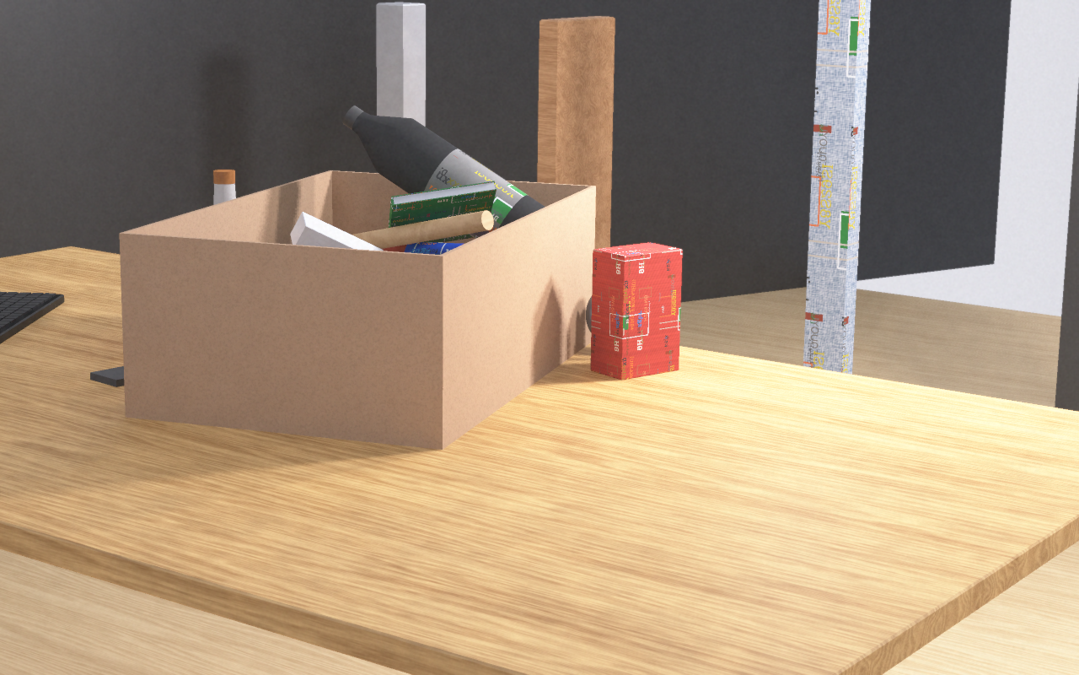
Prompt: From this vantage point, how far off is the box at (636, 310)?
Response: 2.51 m from the camera.

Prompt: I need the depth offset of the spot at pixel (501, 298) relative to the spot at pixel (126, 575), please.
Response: Depth difference is 0.53 m.

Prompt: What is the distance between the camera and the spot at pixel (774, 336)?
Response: It's 6.36 m away.

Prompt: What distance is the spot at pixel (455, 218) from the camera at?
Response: 2.43 m.

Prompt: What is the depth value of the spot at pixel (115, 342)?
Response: 2.69 m, roughly.

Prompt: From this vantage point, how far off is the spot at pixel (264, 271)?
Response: Depth: 2.20 m.

